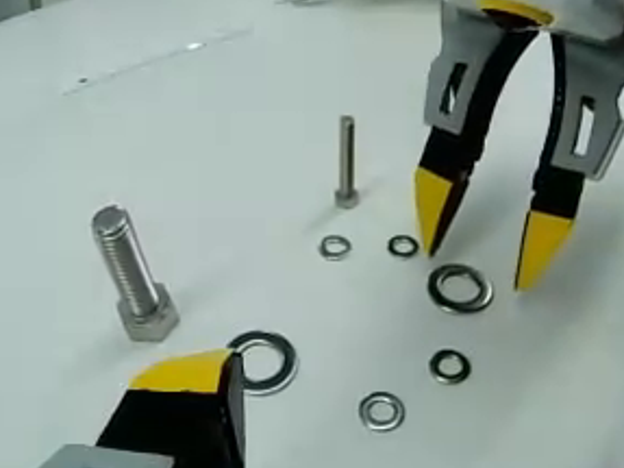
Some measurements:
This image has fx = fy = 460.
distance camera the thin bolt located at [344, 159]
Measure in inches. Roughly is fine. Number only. 11
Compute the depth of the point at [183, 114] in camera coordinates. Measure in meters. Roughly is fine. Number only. 0.41
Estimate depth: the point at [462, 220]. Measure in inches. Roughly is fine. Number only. 11
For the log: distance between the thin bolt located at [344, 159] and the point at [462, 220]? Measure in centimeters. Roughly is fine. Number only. 8
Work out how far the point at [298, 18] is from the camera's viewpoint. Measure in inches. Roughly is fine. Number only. 26
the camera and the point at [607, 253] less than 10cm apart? Nope
